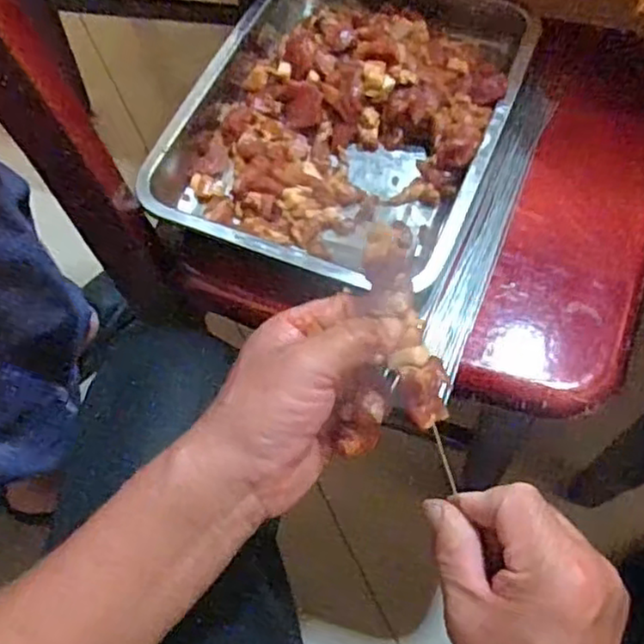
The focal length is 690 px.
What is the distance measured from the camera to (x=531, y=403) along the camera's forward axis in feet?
1.668

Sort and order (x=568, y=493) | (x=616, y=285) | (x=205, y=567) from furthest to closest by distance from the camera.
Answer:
(x=568, y=493) > (x=616, y=285) > (x=205, y=567)

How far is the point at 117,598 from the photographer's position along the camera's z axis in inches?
11.37

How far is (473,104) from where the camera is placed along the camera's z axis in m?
0.612

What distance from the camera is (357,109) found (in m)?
0.615

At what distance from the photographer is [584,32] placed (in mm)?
651

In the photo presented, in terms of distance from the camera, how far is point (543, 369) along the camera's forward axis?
51.2 cm

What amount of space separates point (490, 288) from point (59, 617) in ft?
1.296

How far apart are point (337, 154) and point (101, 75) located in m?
0.875

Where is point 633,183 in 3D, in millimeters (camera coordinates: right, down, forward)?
(272, -120, 606)

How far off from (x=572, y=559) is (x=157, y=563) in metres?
0.178

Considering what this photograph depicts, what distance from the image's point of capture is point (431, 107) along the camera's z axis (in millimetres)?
605

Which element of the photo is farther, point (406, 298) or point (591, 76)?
point (591, 76)

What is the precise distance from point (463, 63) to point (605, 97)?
13.9cm

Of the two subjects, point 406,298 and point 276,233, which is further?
point 276,233

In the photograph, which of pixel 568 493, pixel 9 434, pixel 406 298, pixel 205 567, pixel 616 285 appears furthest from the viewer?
pixel 568 493

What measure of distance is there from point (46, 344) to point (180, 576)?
42.2 centimetres

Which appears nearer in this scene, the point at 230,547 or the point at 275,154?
the point at 230,547

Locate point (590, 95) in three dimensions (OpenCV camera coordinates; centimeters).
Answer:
(25.1, -21.0, 65.4)

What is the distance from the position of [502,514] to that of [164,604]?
0.156 m

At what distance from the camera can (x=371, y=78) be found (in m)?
0.608

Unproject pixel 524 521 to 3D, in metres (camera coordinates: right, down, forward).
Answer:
(0.088, 0.087, 0.293)

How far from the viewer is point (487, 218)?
1.932ft
